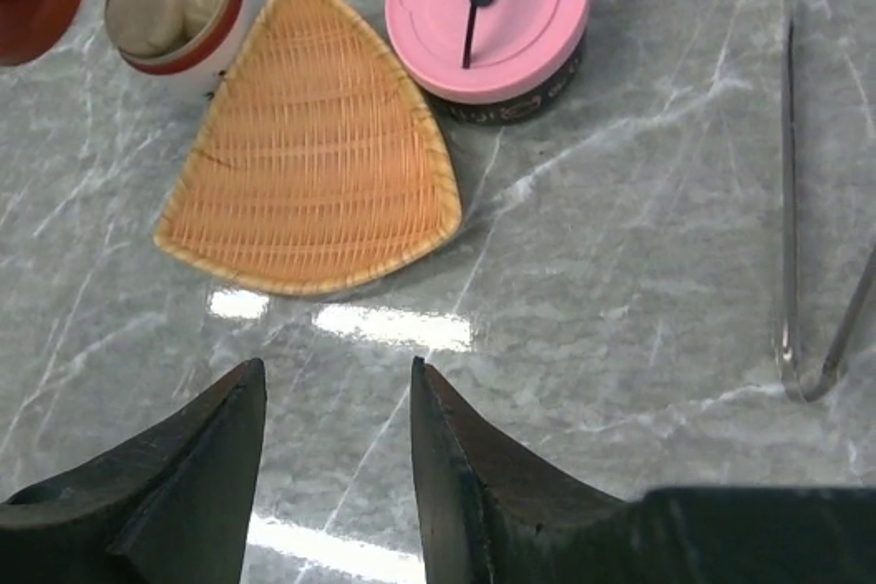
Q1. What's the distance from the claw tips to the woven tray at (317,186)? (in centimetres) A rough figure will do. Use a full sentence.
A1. The Euclidean distance from the gripper fingertips to the woven tray is 35 centimeters.

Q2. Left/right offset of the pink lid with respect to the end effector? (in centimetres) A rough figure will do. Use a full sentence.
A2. Seen from the wrist camera, the pink lid is offset from the fingertips by 10 centimeters right.

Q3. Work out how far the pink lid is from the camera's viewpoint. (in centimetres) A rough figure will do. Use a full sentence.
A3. The pink lid lies at roughly 38 centimeters from the camera.

